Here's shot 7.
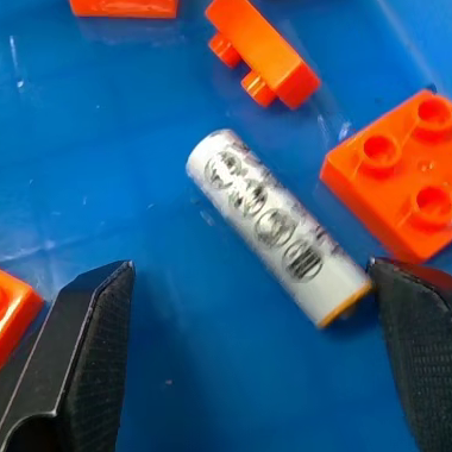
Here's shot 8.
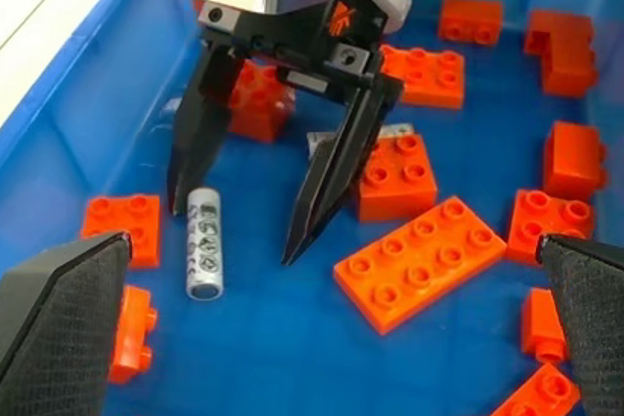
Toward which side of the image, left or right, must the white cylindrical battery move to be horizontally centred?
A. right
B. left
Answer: A
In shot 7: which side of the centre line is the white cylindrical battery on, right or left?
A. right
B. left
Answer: A
